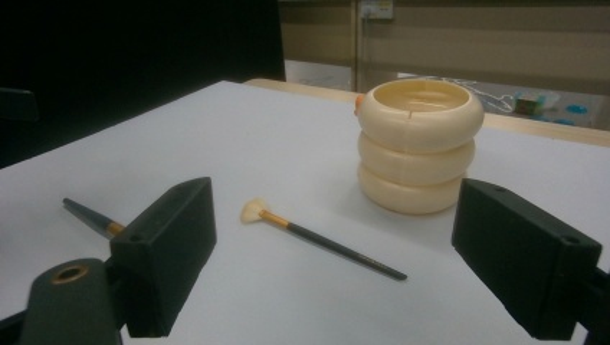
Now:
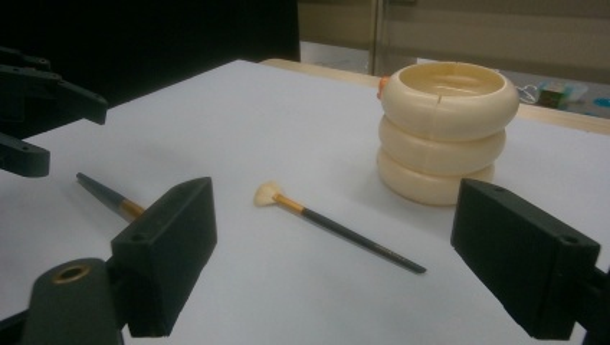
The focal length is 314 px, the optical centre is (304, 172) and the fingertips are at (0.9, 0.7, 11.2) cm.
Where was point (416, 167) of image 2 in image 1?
[394, 179]
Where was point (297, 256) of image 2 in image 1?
[284, 269]
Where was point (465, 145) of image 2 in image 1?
[437, 157]
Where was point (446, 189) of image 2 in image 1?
[423, 198]
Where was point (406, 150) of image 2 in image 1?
[383, 163]
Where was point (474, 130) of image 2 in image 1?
[443, 142]
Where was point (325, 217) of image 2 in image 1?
[309, 231]
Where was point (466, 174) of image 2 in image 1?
[441, 183]
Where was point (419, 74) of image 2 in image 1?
[392, 91]
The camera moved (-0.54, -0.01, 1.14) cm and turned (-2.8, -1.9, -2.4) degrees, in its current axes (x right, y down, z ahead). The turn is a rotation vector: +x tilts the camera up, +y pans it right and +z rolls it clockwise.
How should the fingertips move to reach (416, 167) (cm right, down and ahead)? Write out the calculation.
Match in image 1: (394, 179)
Lens distortion: small
With the camera's turn undone = (394, 179) rotated by (2.8, 1.9, 2.4) degrees = (405, 168)
Parallax in x = 405 − 416 = -11 px
Pixels from centre = 405 − 304 = 101 px
Depth = (focal length × move right − pixels from centre × move ahead) ÷ parallax = (314 × (-0.54) − 101 × 1.14) ÷ (-11) = (-169.56 − 115.14) ÷ (-11) = -284.7 ÷ (-11) = 25.9 cm
Right of the camera = (x − centre x) × depth ÷ focal length = (416 − 304) × 25.9 ÷ 314 = 9.2 cm
Down from the camera = (y − centre y) × depth ÷ focal length = (167 − 172) × 25.9 ÷ 314 = -0.4 cm
Offset = (right, down, depth) − fingertips = (9.2, -0.4, 25.9) − (0.9, 0.7, 11.2) = (8.3, -1.1, 14.7) cm
Between the fingers? no
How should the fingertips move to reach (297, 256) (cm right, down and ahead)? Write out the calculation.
Match in image 1: (284, 269)
Lens distortion: small
With the camera's turn undone = (284, 269) rotated by (2.8, 1.9, 2.4) degrees = (291, 252)
Parallax in x = 291 − 297 = -6 px, too small to triangulate
Depth ≈ 24.4 cm
Right of the camera = (x − centre x) × depth ÷ focal length = (297 − 304) × 24.4 ÷ 314 = -0.5 cm
Down from the camera = (y − centre y) × depth ÷ focal length = (256 − 172) × 24.4 ÷ 314 = 6.5 cm
Offset = (right, down, depth) − fingertips = (-0.5, 6.5, 24.4) − (0.9, 0.7, 11.2) = (-1.4, 5.8, 13.2) cm
Between the fingers? no
